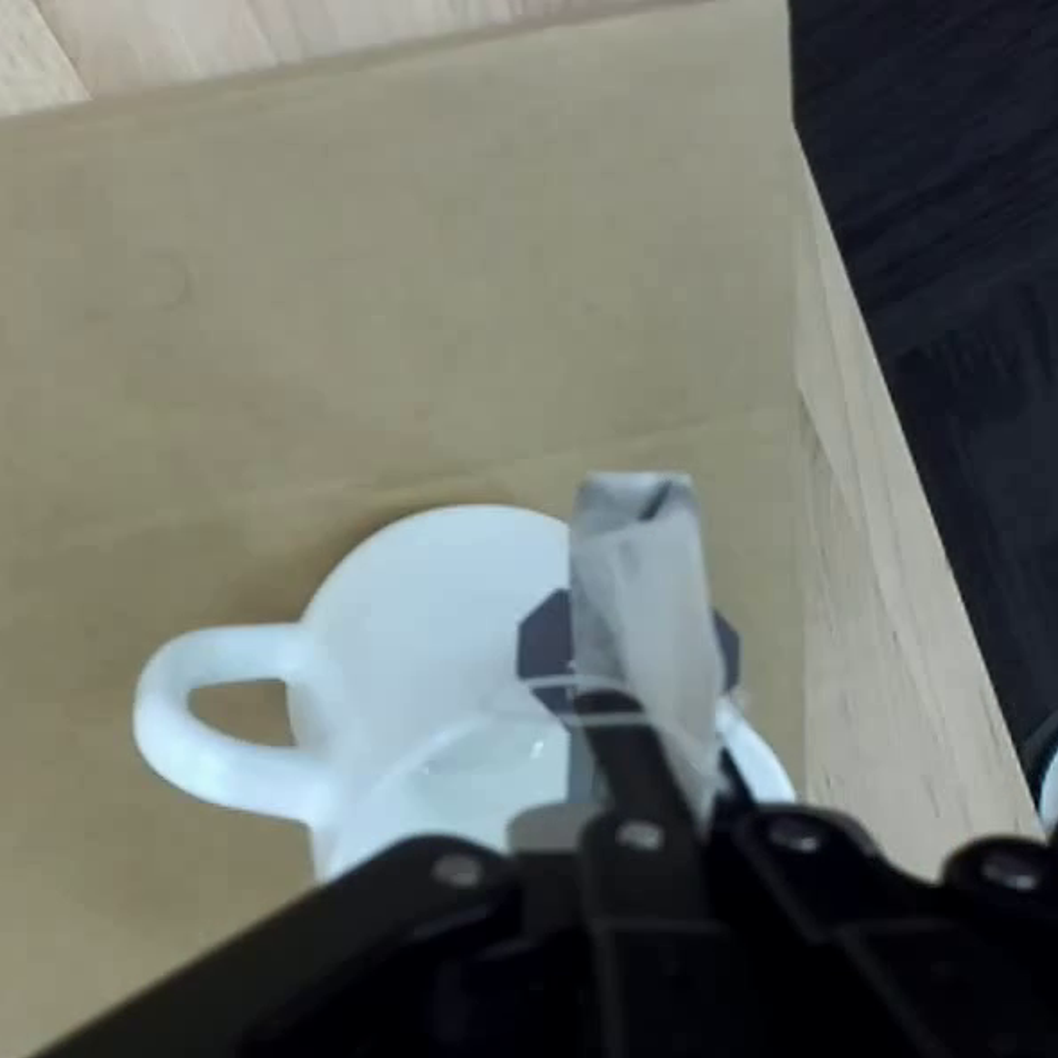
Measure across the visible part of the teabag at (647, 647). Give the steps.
Actual size ≈ 1.7 cm
Endpoints: (575, 651), (719, 644)
Size in pixels = √((719 - 575)² + (651 - 644)²) = 144 px
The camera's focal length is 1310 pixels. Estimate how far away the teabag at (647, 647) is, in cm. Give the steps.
Distance = focal length × actual size / size in pixels = 1310 × 1.7 / 144 = 15.5 cm
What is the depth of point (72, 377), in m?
0.250
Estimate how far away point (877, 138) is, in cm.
121.1
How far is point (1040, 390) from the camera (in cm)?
135.2
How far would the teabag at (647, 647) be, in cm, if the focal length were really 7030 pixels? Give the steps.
Distance = focal length × actual size / size in pixels = 7030 × 1.7 / 144 = 83.0 cm
